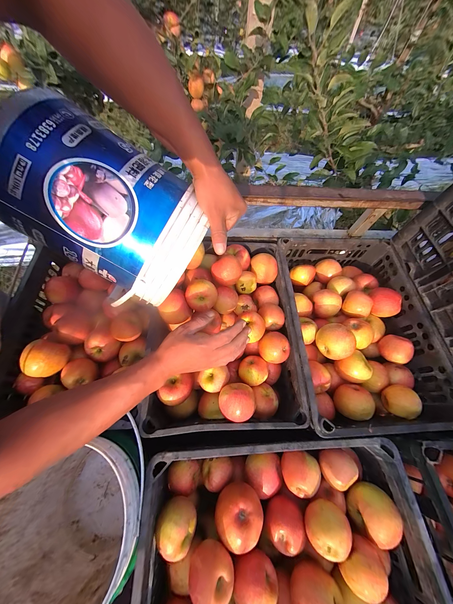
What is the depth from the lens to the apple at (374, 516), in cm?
39.1
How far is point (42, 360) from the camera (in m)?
0.430
